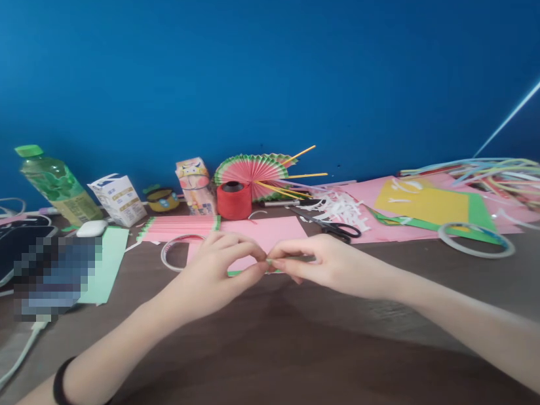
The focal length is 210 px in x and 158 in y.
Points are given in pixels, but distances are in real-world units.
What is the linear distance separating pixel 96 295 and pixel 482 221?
66.0 cm

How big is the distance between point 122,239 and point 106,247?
0.094 ft

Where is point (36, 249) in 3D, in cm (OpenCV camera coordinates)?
(-37.8, 10.4, 27.8)

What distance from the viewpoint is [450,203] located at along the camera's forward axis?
0.498 m

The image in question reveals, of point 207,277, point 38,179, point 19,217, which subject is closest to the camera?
point 207,277

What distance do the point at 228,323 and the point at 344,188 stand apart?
0.436 metres

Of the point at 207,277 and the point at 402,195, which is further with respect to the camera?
the point at 402,195

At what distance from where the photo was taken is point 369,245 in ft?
1.275

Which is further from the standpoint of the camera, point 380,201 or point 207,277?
point 380,201

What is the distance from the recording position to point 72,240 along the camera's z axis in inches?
13.59

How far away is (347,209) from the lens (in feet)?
1.523

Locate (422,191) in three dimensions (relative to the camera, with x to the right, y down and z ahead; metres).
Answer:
(0.325, -0.033, 0.528)

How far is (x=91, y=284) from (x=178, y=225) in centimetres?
17.5

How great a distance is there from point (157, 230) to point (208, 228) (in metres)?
0.098

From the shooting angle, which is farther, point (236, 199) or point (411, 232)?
point (411, 232)

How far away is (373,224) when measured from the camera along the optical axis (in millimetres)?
433

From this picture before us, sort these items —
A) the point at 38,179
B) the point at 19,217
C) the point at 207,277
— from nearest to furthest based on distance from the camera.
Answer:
1. the point at 207,277
2. the point at 38,179
3. the point at 19,217

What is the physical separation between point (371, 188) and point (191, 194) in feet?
1.344

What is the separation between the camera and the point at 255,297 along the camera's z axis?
277 millimetres

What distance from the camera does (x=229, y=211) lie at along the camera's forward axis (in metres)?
0.402

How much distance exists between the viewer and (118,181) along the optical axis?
1.062 ft

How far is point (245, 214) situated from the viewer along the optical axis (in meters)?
0.422

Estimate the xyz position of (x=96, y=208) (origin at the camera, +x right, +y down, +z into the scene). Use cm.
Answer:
(-35.7, 1.7, 37.4)
